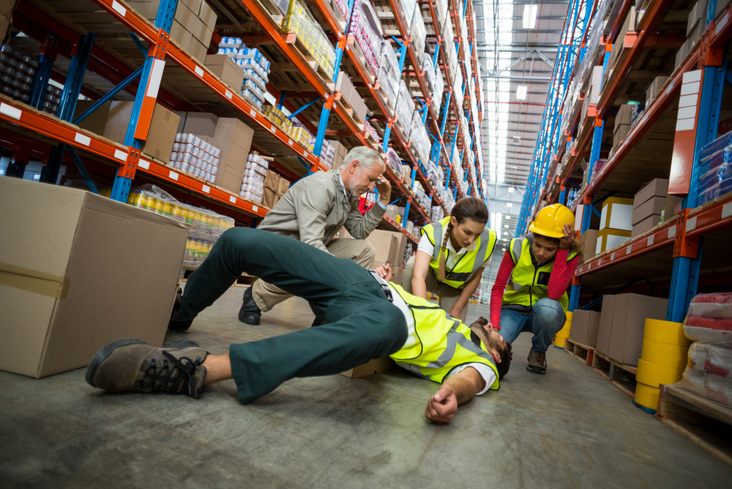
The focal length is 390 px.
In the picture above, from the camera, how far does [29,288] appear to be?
1159 mm

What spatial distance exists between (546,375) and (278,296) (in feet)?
6.85

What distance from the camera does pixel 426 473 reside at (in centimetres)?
100

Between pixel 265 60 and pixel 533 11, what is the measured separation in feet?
32.0

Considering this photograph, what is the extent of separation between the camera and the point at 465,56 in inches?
459

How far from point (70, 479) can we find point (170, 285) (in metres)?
0.99

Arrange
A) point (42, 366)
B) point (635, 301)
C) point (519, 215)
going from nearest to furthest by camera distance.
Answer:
point (42, 366), point (635, 301), point (519, 215)

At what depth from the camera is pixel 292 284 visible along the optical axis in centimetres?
145

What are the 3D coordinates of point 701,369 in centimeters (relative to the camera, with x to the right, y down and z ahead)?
(153, 57, 178)

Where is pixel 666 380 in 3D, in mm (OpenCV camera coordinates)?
(1572, 708, 2035)

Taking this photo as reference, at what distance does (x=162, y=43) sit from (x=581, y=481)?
3.72 meters

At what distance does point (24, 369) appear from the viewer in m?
1.15

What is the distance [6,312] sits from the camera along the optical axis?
3.81 feet

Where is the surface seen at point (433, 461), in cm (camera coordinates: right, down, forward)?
(19, 60, 108)

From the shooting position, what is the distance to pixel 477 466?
1112mm

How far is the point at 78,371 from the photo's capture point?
1.28 m

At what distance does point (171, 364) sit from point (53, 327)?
356 millimetres

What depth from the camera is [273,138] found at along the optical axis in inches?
208

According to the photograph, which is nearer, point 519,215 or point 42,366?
point 42,366

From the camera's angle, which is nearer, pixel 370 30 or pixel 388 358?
pixel 388 358

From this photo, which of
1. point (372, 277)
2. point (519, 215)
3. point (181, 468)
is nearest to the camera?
point (181, 468)

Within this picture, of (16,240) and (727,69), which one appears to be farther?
(727,69)

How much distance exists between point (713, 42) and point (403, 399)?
8.64 feet
